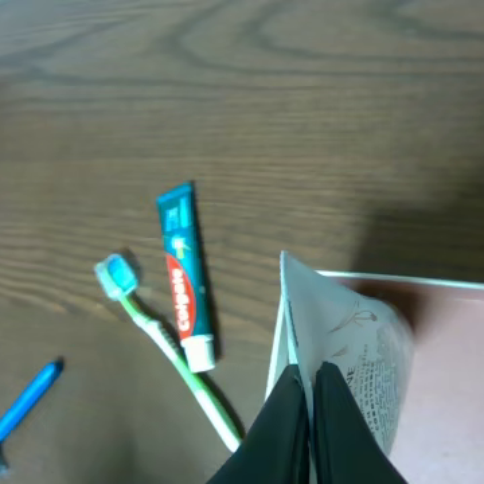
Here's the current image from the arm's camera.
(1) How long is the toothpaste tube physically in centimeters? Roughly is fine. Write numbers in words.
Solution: fifteen centimetres
